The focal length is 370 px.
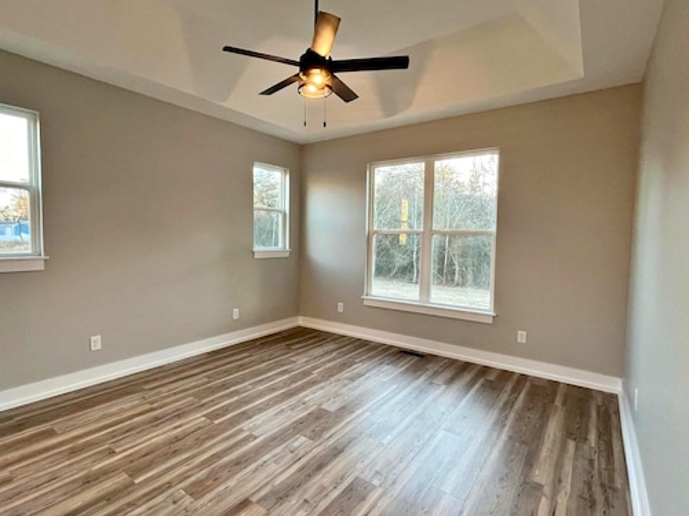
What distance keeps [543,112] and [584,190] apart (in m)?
0.85

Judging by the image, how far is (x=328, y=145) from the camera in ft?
16.7

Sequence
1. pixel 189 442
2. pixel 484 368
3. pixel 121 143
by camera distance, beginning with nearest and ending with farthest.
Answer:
pixel 189 442, pixel 121 143, pixel 484 368

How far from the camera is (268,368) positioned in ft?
12.1

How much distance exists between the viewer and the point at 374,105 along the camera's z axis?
13.9 feet

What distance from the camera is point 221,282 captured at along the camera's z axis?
4317 mm

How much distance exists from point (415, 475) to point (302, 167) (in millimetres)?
4235

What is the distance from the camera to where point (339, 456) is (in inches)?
90.1

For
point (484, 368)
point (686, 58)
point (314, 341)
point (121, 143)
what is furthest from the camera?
point (314, 341)

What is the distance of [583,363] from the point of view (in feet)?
11.7

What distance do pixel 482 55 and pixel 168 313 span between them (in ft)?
13.0

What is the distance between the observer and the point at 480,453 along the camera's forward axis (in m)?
2.40

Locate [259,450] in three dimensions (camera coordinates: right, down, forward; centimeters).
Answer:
(-54, 122, 230)

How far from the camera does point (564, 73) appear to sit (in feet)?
10.5

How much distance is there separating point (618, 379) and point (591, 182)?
1.76 metres

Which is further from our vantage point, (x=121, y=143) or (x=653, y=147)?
(x=121, y=143)

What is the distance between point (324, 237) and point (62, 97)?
325 centimetres

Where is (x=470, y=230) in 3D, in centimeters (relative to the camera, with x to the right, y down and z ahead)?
(136, -30, 415)

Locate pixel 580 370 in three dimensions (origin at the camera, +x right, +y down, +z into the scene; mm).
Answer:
(2170, 1050, 3582)

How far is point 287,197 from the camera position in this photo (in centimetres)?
522

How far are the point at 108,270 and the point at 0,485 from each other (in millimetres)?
1818

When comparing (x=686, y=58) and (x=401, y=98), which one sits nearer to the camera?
(x=686, y=58)
